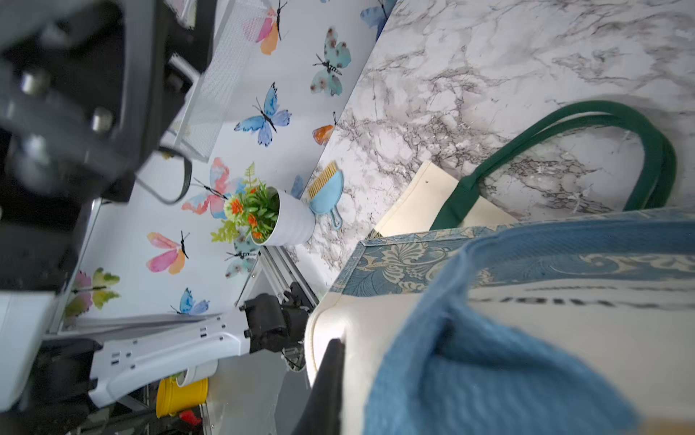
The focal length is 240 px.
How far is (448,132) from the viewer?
423 millimetres

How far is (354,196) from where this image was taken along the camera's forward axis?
0.54 m

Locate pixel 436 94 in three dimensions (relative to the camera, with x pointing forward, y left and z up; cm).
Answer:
(45.4, -16.3, 21.0)

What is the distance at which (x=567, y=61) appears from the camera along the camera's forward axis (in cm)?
32.9

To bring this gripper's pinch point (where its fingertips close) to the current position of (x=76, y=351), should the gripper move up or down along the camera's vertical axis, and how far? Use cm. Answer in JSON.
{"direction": "down", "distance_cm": 10.5}

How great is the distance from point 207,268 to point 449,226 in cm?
63.6

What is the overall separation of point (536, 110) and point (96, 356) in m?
0.66

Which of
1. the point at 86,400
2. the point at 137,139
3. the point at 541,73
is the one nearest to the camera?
the point at 137,139

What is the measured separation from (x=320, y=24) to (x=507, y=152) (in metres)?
0.51

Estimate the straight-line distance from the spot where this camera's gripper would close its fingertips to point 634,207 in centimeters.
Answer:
32.9

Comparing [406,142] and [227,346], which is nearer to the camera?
[227,346]

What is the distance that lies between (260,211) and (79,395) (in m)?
0.33

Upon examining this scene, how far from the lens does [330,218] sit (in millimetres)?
575

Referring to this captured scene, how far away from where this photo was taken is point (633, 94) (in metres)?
0.28

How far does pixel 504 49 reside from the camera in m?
0.39

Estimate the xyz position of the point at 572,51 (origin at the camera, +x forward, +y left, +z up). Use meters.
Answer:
(0.328, -0.301, 0.207)

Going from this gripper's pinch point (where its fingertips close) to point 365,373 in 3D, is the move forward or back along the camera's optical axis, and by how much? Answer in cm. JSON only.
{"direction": "back", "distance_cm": 2.3}

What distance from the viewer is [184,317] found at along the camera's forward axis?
0.69 m

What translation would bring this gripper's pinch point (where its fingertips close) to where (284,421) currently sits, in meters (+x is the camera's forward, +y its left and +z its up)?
(0.432, 0.141, -0.364)

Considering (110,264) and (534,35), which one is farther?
(110,264)

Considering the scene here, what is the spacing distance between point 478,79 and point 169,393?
3.468 feet

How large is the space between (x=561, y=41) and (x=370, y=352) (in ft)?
1.54

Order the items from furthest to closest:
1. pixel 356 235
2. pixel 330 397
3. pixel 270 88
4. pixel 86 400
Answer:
pixel 270 88 → pixel 356 235 → pixel 86 400 → pixel 330 397

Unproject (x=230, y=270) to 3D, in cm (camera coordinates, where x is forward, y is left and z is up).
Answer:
(71.8, 35.0, -14.9)

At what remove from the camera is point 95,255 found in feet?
1.69

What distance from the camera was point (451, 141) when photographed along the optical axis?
1.365ft

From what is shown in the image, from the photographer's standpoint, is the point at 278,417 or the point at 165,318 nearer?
the point at 278,417
